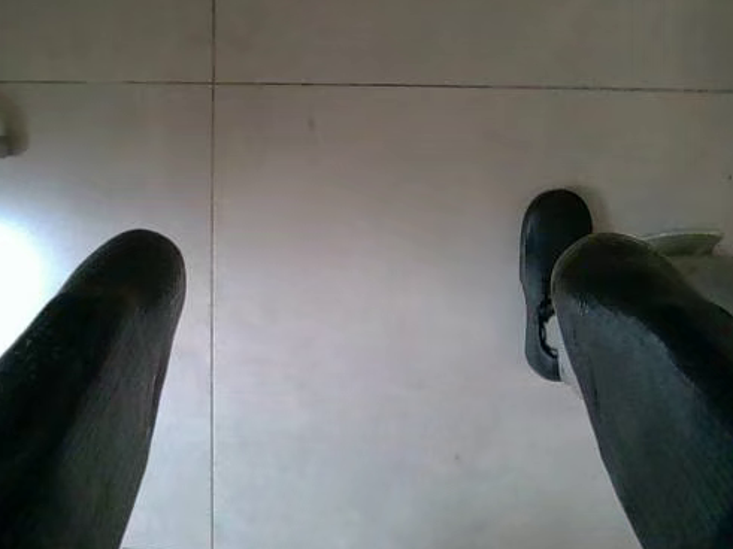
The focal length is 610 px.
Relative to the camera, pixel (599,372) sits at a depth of 0.090 meters.
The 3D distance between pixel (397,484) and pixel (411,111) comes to 0.409 meters.
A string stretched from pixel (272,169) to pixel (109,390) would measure 0.585 meters.
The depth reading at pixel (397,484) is 0.699 meters.
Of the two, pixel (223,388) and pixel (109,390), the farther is pixel (223,388).
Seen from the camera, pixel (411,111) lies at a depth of 0.609 meters.
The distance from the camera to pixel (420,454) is 0.688 meters.
